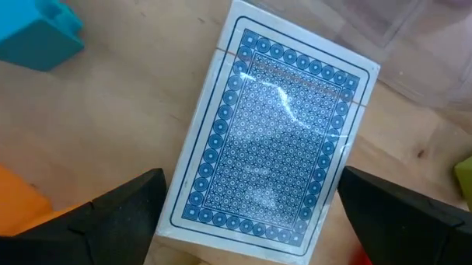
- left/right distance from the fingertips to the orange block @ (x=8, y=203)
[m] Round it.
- left: 0.09 meters
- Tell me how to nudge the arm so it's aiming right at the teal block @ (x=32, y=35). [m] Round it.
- left: 0.07 meters, up: 0.06 meters
